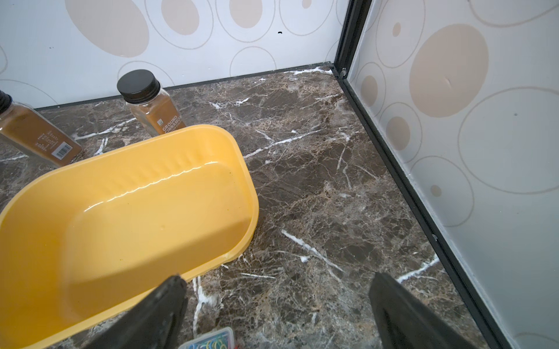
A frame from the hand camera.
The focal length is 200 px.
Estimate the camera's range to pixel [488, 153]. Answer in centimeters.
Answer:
22.8 centimeters
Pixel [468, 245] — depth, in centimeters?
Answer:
26.9 centimeters
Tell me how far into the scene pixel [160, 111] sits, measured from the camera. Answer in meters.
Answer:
0.251 meters
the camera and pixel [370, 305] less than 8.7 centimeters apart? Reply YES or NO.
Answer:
NO
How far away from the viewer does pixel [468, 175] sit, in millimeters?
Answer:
254 millimeters
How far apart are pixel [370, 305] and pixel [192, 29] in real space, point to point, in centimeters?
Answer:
47.9 centimeters
